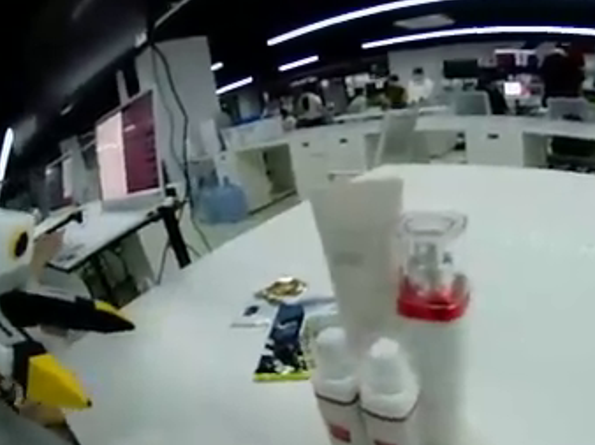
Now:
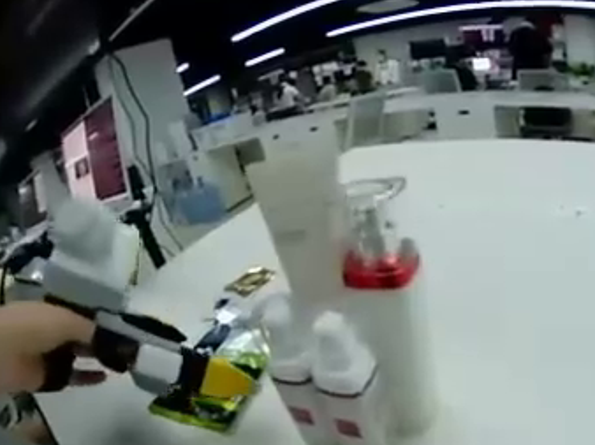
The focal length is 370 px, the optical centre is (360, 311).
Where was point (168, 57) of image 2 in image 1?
[204, 54]
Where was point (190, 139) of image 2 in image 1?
[220, 139]
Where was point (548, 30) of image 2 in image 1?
[580, 59]
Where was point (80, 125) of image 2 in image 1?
[116, 115]
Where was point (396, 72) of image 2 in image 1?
[429, 90]
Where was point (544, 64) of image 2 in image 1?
[575, 92]
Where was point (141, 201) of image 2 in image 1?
[173, 198]
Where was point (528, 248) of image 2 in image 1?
[556, 284]
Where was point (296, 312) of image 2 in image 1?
[350, 335]
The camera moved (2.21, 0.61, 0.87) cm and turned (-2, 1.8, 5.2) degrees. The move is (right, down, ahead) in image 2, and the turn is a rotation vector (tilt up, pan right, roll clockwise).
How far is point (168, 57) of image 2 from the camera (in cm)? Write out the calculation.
Match in image 1: (204, 54)
Lens distortion: too large to triangulate
Depth by eye ≈ 349.9 cm
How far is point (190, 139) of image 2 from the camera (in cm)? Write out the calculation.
Match in image 1: (220, 139)
Lens distortion: too large to triangulate
Depth by eye ≈ 332.0 cm
